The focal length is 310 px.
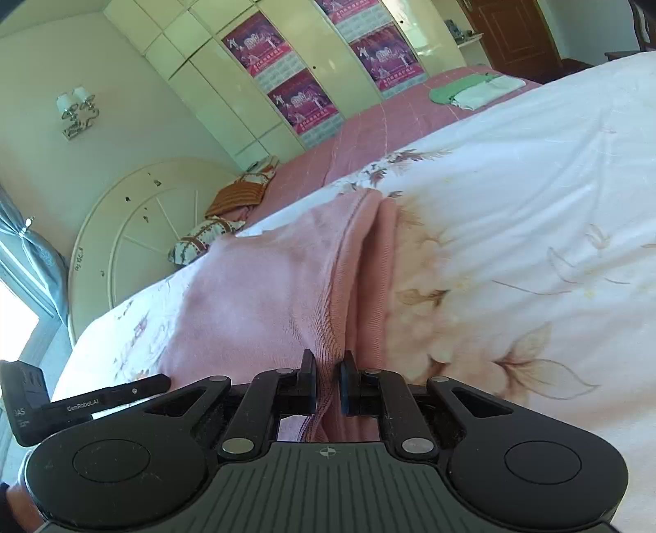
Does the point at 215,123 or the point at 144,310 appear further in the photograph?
the point at 215,123

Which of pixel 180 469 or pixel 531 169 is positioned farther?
pixel 531 169

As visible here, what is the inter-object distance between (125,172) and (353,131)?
134.5 centimetres

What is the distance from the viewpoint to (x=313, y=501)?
45 mm

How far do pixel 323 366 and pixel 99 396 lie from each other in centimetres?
22.0

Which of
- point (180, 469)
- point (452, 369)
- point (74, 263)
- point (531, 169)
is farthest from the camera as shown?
point (74, 263)

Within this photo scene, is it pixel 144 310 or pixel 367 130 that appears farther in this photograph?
pixel 367 130

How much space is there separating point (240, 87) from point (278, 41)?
485 millimetres

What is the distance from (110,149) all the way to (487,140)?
1968 millimetres

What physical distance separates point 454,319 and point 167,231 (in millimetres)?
1754

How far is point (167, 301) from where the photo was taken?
52.9 cm

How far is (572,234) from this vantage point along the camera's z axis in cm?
14.9

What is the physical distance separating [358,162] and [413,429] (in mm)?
1155

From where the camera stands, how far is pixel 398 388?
8.5 cm

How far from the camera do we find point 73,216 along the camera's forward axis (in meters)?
1.108

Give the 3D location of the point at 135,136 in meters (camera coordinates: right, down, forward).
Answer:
(-1.277, -0.982, 1.559)

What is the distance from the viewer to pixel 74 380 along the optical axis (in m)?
0.608

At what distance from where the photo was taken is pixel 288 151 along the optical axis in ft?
7.774

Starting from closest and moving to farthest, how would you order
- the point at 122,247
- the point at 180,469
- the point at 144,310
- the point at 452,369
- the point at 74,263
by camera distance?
1. the point at 180,469
2. the point at 452,369
3. the point at 144,310
4. the point at 74,263
5. the point at 122,247

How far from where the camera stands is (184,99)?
200.6 cm

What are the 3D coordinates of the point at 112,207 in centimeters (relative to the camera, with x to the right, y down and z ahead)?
(-113.9, -40.7, 128.5)

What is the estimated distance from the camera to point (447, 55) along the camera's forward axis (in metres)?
1.673

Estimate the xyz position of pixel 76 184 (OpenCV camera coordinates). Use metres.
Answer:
(-1.334, -0.529, 1.144)
